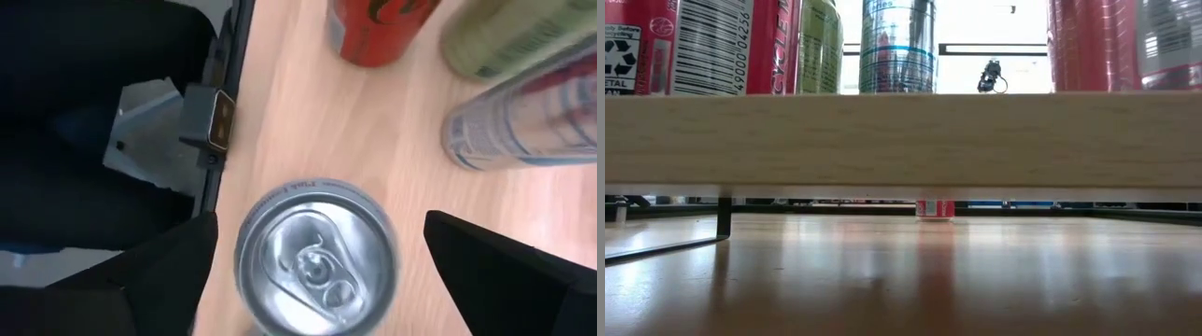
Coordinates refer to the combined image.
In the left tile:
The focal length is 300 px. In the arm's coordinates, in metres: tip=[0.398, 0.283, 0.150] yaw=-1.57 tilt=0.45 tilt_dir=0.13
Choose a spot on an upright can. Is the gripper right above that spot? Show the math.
Upright can: at (316, 266)
Where the gripper would land: (325, 221)
Offset right in the image ~ -0.003 m
Offset up in the image ~ -0.014 m
Image right, in the arm's axes = (cos(yaw), sin(yaw)) = (cos(-1.57), sin(-1.57)) = (0.001, -1.000)
Image up, in the arm's axes = (-sin(yaw), cos(yaw)) = (1.000, 0.001)
Move = offset right * image right + offset up * image up = -0.003 * (0.001, -1.000) + (-0.014) * (1.000, 0.001) = (-0.014, 0.003) m
New position = tip + move = (0.398, 0.283) + (-0.014, 0.003) = (0.384, 0.286) m
Length of the move = sqrt((-0.014)**2 + 0.003**2) = 0.014 m
Lined up (within 0.02 m)? 0.014 < 0.02, so yes
